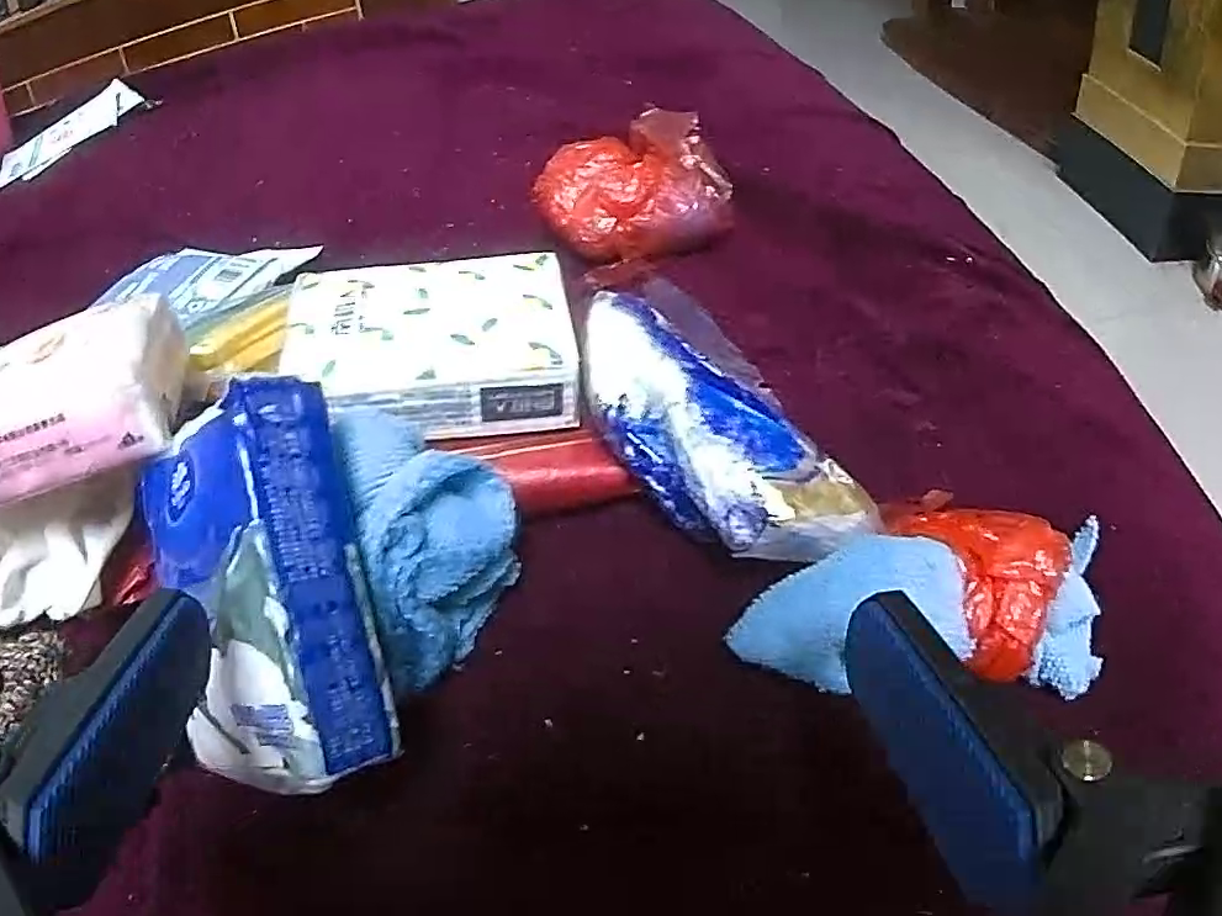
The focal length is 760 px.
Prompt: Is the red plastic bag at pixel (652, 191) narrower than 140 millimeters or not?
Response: yes

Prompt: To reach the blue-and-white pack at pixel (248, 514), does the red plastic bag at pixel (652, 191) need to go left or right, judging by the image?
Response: left

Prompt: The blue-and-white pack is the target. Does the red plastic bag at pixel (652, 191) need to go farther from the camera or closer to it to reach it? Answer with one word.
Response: closer

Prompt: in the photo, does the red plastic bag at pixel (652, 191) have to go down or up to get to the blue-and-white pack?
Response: down

